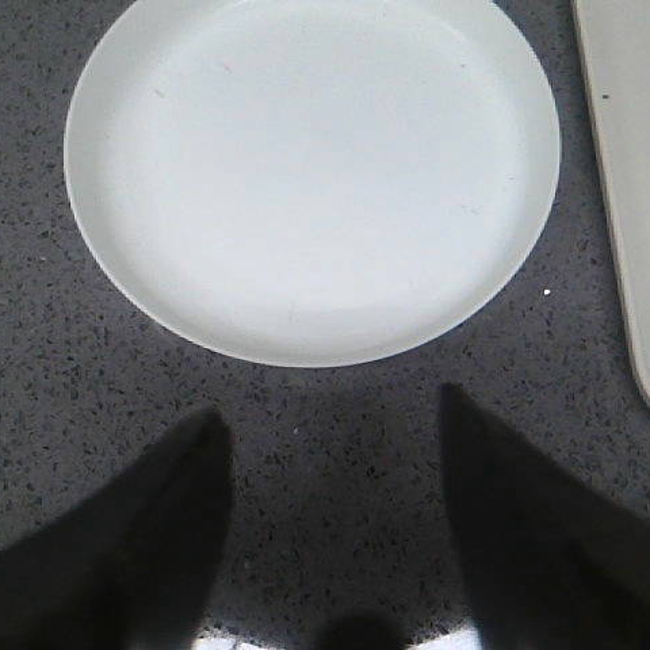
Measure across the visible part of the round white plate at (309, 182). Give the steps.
Real size ≈ 17.9 cm
Edge pixels: (67, 183), (555, 183)
Apparent size = 555 - 67 = 488 px
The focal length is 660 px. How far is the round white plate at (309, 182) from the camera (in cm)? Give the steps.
Depth = focal length * real size / apparent size = 660 * 17.9 / 488 = 24.2 cm
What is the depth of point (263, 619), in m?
0.213
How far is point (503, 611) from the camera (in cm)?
9.2
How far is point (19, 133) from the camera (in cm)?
27.8
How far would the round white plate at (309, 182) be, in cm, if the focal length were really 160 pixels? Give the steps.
Depth = focal length * real size / apparent size = 160 * 17.9 / 488 = 5.9 cm
